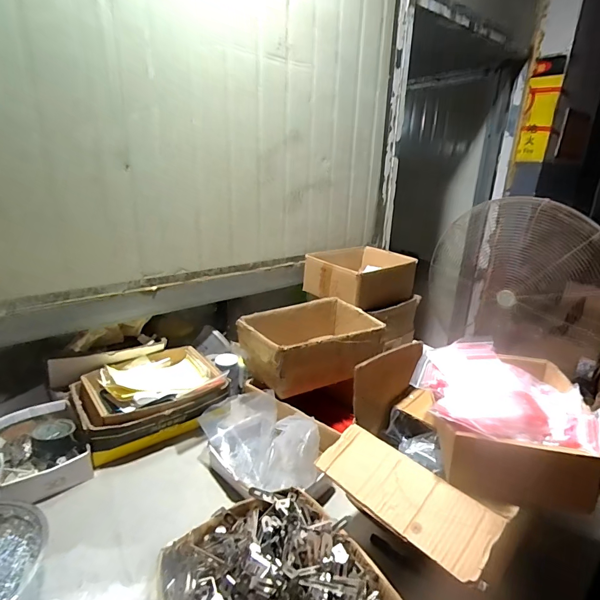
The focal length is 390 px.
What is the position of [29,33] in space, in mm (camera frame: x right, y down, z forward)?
(-515, -508, 733)

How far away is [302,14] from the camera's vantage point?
109.3 cm

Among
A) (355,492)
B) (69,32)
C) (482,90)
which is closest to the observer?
(355,492)

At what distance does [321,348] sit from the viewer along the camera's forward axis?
3.025ft

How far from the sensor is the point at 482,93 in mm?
2222

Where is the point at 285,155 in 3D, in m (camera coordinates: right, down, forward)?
(-0.045, -0.444, 1.184)

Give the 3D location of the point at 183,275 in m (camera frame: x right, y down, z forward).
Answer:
(-0.321, -0.067, 1.056)

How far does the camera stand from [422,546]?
54.9 cm

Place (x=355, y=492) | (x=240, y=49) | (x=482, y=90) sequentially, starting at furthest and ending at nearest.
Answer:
(x=482, y=90) → (x=240, y=49) → (x=355, y=492)

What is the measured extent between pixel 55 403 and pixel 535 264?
1.617m

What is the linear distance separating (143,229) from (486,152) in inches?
75.24

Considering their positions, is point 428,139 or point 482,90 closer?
point 482,90

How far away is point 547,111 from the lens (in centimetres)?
193.4

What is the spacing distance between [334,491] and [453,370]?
35.8 cm

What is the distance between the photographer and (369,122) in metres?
1.350

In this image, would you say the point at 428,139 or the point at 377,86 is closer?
the point at 377,86

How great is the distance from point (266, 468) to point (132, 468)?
0.312 m

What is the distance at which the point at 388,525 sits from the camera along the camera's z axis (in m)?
0.585

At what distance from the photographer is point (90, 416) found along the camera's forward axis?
0.869m

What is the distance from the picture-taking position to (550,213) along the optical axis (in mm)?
1288

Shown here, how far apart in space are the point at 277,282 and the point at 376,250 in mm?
388

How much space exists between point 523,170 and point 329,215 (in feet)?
4.456

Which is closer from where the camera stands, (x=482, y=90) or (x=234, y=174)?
(x=234, y=174)
